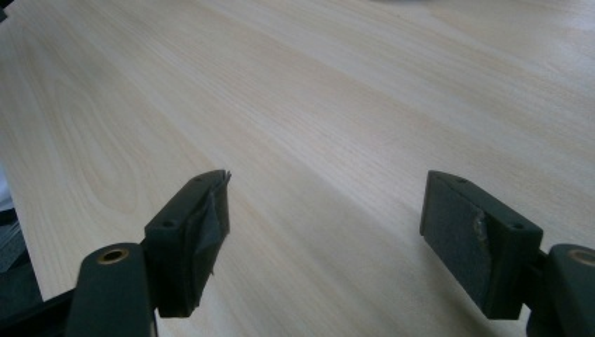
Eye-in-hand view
Give the depth of the spot at pixel (185, 152) relative to the camera. 171 mm.
Is the spot at pixel (239, 16) located more distant from the camera compared to the spot at pixel (507, 216)? True or false? True.
Estimate the extra distance from the camera to the spot at pixel (324, 59) compared with the spot at pixel (439, 252). 81 mm.
Can you tell how much farther the camera is from the spot at pixel (592, 240) than from the spot at pixel (124, 266)? 39 mm.
